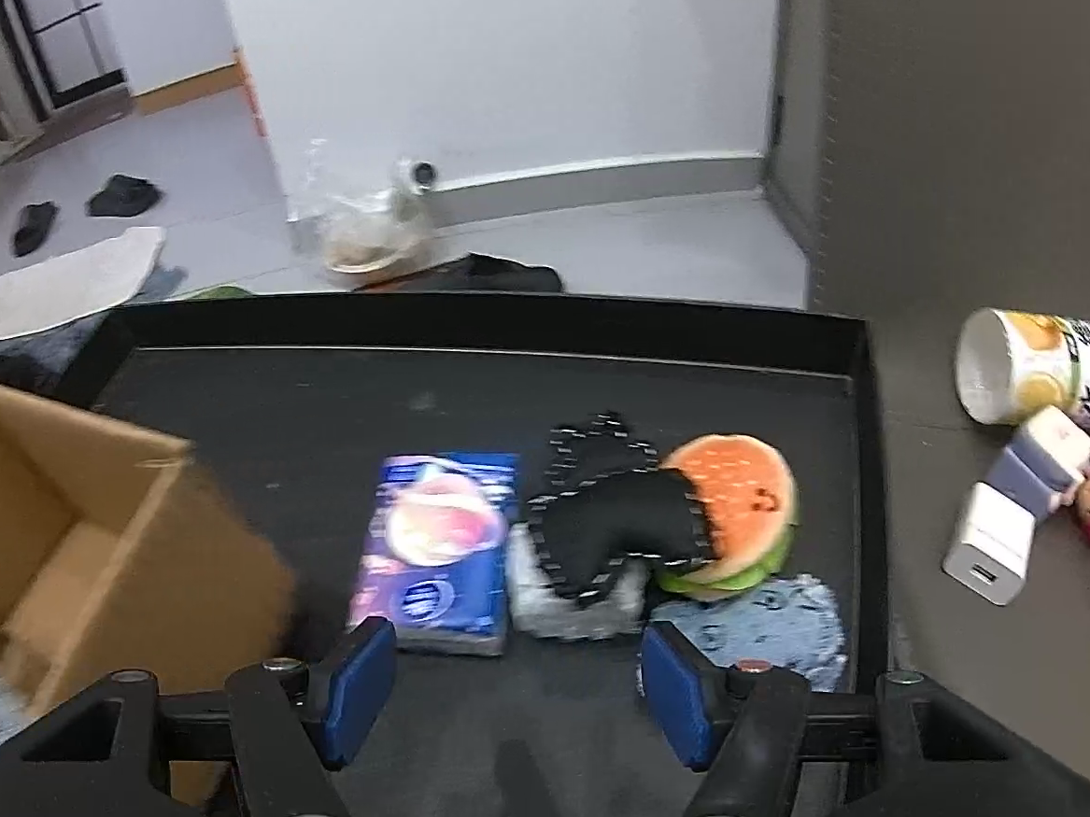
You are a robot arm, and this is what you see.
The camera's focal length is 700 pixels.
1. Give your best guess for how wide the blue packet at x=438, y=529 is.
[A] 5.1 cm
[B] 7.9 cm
A
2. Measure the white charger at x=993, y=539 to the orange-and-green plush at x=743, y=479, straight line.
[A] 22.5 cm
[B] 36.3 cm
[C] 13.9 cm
C
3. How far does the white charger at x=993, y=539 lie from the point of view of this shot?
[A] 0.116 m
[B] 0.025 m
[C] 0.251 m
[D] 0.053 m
C
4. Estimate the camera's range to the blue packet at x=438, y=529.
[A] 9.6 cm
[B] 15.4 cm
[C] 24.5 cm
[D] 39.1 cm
C
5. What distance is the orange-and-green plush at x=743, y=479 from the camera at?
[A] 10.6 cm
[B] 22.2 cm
B
